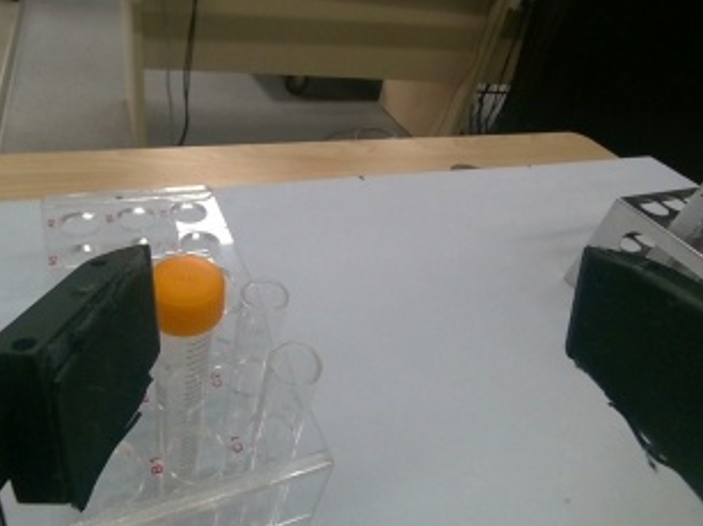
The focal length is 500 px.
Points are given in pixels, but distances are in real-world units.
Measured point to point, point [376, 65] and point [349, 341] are 153 centimeters apart.
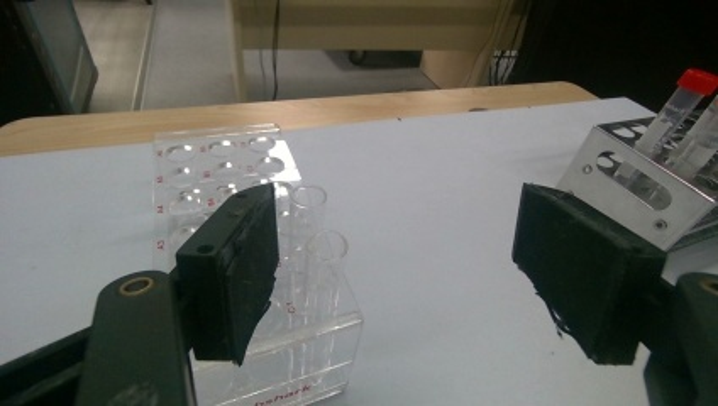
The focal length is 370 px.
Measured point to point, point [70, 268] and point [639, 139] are 42 centimeters apart.
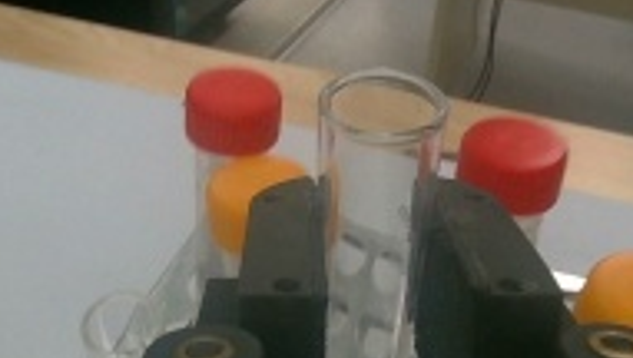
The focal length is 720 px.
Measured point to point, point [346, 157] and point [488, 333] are 3 centimeters apart.
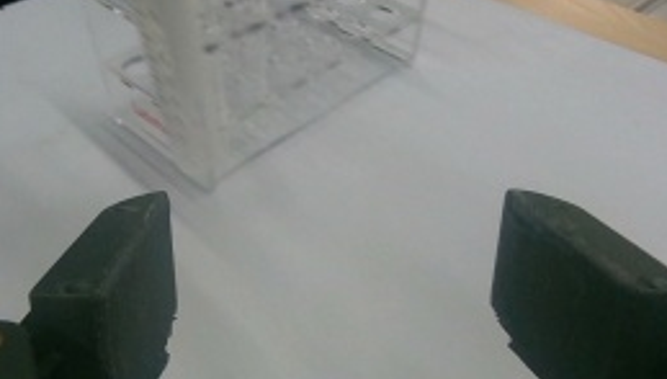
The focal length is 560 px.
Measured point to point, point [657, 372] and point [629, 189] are 21 centimeters apart.
